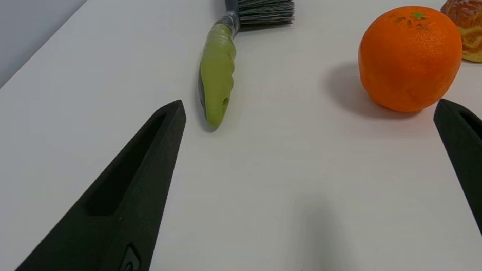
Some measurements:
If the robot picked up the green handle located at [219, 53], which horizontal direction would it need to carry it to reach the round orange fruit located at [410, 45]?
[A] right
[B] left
A
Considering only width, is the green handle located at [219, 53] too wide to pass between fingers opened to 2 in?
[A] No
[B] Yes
A
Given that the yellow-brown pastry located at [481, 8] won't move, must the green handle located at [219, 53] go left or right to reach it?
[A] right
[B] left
A
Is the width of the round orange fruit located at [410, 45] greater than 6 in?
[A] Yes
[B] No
B
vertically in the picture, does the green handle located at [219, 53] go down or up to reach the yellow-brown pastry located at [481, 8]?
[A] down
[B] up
B
